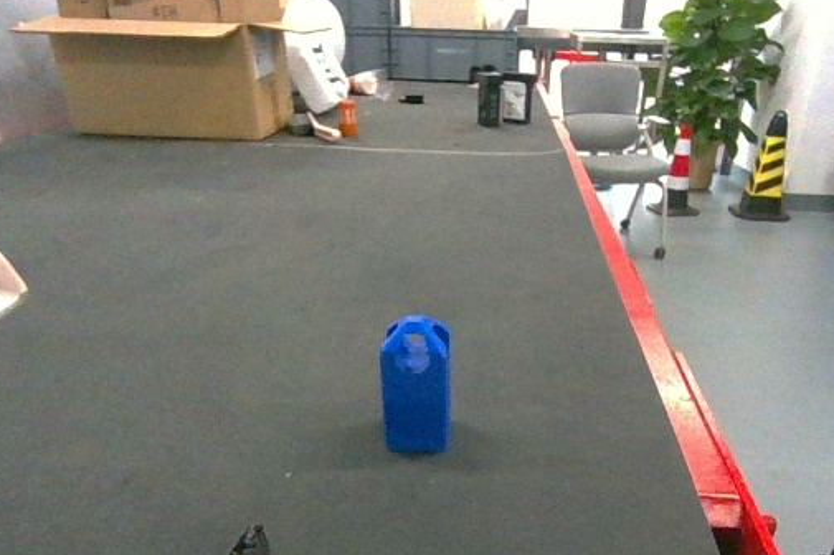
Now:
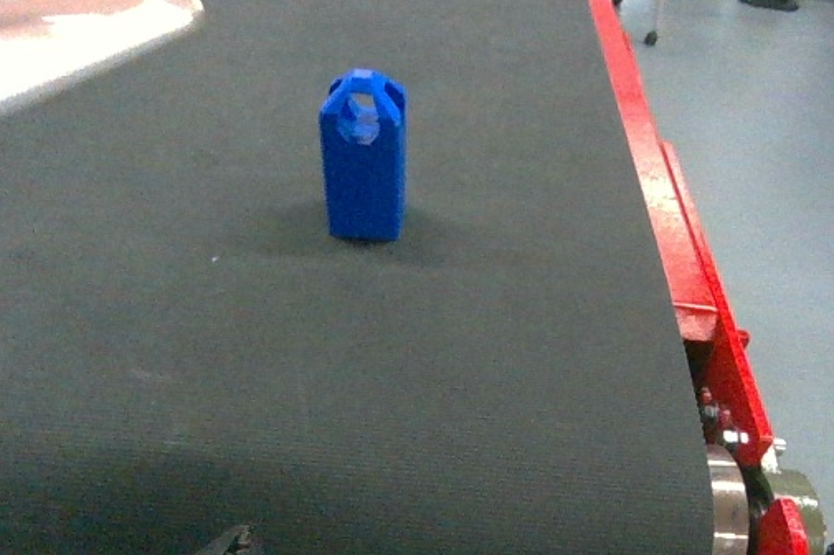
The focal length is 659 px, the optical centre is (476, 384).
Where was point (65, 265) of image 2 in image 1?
[162, 485]
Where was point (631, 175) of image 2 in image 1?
[649, 382]
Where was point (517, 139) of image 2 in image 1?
[545, 357]
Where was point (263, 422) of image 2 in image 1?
out of view
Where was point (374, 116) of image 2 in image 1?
[424, 350]
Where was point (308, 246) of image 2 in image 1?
[368, 461]
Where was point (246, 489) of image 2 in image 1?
out of view
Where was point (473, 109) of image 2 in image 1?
[505, 334]
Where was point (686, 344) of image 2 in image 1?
[714, 531]
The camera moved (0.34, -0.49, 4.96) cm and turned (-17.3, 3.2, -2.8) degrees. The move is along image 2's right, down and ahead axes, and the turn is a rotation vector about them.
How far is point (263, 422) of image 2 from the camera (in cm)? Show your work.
Match in image 1: out of view, so can't triangulate
Depth ≈ 32.3 cm
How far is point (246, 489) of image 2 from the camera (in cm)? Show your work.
Match in image 1: out of view, so can't triangulate
Depth ≈ 30.7 cm
